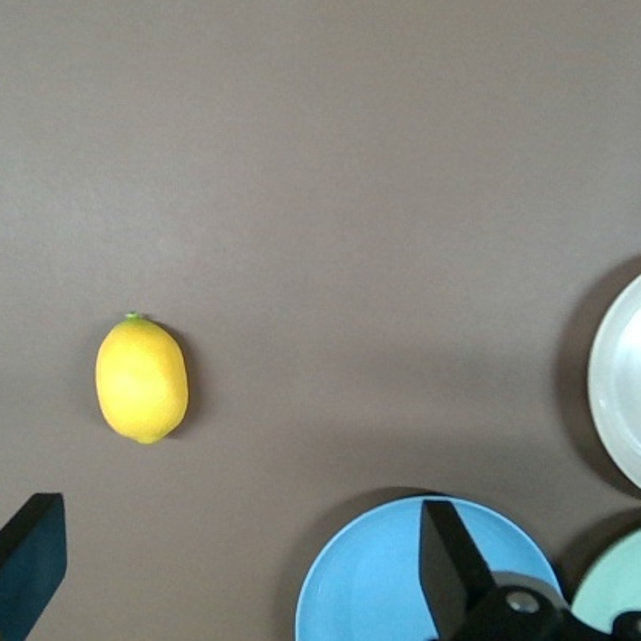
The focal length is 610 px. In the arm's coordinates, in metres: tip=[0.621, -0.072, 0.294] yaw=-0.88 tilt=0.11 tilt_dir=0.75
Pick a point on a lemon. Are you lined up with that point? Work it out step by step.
Lemon: pixel (140, 371)
Spot straight below the gripper: (272, 389)
Offset right in the picture ≈ -0.087 m
Offset up in the picture ≈ 0.020 m
Picture right, in the arm's axes = (cos(yaw), sin(yaw)) = (cos(-0.88), sin(-0.88)) = (0.637, -0.771)
Picture up, in the arm's axes = (-sin(yaw), cos(yaw)) = (0.771, 0.637)
Move = offset right × picture right + offset up × picture up = -0.087 × (0.637, -0.771) + 0.020 × (0.771, 0.637) = (-0.040, 0.080) m
Goal = tip + move = (0.621, -0.072) + (-0.040, 0.080) = (0.581, 0.008) m
Length of the move = √((-0.040)² + 0.080²) = 0.089 m
Lined up (within 0.02 m)? 0.089 ≥ 0.02, so no
